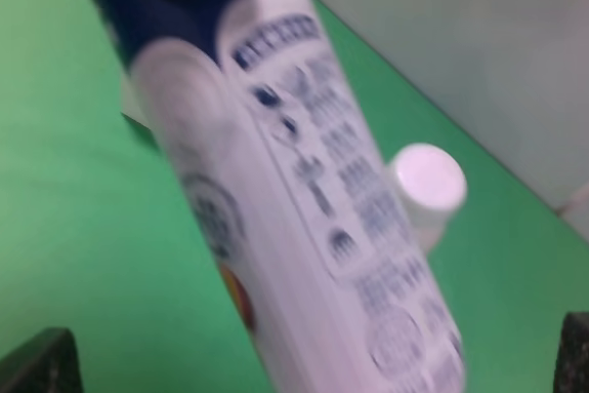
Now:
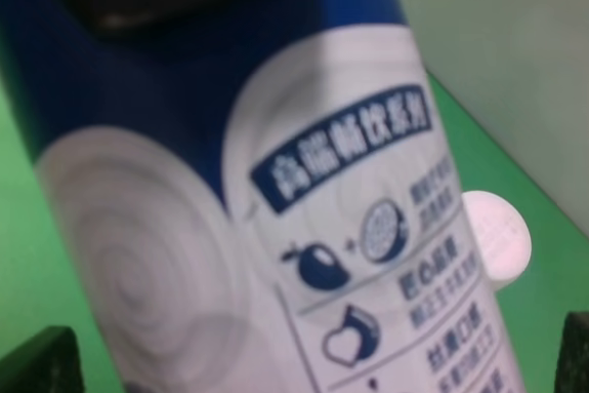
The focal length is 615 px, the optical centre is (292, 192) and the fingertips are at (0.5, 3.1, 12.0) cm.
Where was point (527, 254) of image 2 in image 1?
[461, 193]
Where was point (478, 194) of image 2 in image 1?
[422, 147]
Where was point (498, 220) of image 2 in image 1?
[437, 166]
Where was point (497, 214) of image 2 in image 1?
[436, 162]
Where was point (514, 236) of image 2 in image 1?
[450, 178]
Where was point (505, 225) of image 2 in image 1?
[443, 169]
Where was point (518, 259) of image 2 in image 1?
[452, 195]
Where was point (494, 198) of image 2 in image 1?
[433, 148]
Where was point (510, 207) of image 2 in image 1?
[449, 157]
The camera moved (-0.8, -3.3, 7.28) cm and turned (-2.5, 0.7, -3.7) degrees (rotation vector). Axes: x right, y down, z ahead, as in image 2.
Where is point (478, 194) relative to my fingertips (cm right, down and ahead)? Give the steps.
Match in image 1: (422, 147)
Lens distortion: small
Corrected for the turn = (422, 147) rotated by (2.5, -0.7, 3.7) degrees = (418, 128)
Disparity in y = 128 - 194 = -66 px
Pixels from centre = 128 - 192 = -64 px
Depth = (focal length × move down - pixels from centre × move ahead) / disparity = (615 × (-3.3) - (-64) × 7.28) / (-66) = (-2029.5 - (-465.92)) / (-66) = -1563.58 / (-66) = 23.7 cm
Right of the camera = (x - centre x) × depth / focal length = (478 - 292) × 23.7 / 615 = 7.2 cm
Down from the camera = (y - centre y) × depth / focal length = (194 - 192) × 23.7 / 615 = 0.1 cm
Offset = (right, down, depth) - fingertips = (7.2, 0.1, 23.7) - (0.5, 3.1, 12.0) = (6.7, -3.0, 11.7) cm
Between the fingers? no
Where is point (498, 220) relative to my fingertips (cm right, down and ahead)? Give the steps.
Match in image 1: (437, 166)
Lens distortion: small
Corrected for the turn = (437, 166) rotated by (2.5, -0.7, 3.7) degrees = (432, 148)
Disparity in y = 148 - 220 = -72 px
Pixels from centre = 148 - 192 = -44 px
Depth = (focal length × move down - pixels from centre × move ahead) / disparity = (615 × (-3.3) - (-44) × 7.28) / (-72) = (-2029.5 - (-320.32)) / (-72) = -1709.18 / (-72) = 23.7 cm
Right of the camera = (x - centre x) × depth / focal length = (498 - 292) × 23.7 / 615 = 7.9 cm
Down from the camera = (y - centre y) × depth / focal length = (220 - 192) × 23.7 / 615 = 1.1 cm
Offset = (right, down, depth) - fingertips = (7.9, 1.1, 23.7) - (0.5, 3.1, 12.0) = (7.4, -2.0, 11.7) cm
Between the fingers? no
